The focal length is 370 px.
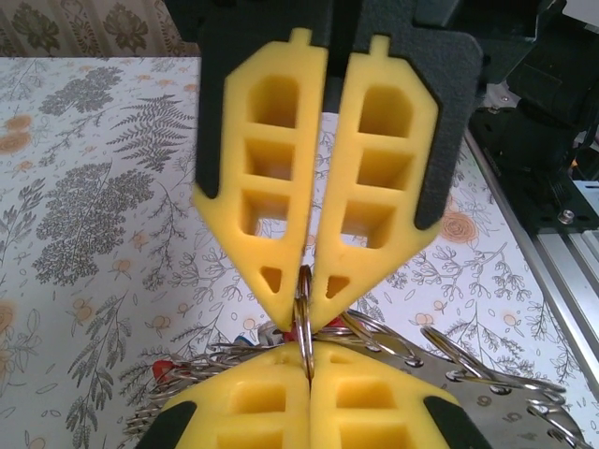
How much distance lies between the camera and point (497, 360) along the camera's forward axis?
0.263m

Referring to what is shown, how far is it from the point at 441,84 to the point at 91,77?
0.585m

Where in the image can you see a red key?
[162,368]

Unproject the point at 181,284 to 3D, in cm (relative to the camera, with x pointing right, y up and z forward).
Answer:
(-10.0, -4.9, 30.1)

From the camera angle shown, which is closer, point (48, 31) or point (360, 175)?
point (360, 175)

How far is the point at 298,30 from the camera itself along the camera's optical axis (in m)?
0.075

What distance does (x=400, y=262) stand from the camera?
0.081 meters

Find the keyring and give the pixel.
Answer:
[306, 313]

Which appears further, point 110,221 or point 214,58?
point 110,221

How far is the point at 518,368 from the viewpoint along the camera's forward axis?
0.849 feet

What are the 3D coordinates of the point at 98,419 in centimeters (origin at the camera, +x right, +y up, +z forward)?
(-13.2, -12.6, 23.4)

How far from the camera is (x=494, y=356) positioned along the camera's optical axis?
0.868ft

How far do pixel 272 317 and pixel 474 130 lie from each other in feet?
1.413

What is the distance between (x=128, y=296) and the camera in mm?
293

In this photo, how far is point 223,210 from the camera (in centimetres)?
8.1

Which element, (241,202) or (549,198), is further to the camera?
(549,198)

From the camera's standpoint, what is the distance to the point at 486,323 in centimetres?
28.1

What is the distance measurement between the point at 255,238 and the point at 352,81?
3.9 cm

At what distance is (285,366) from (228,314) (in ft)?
0.713
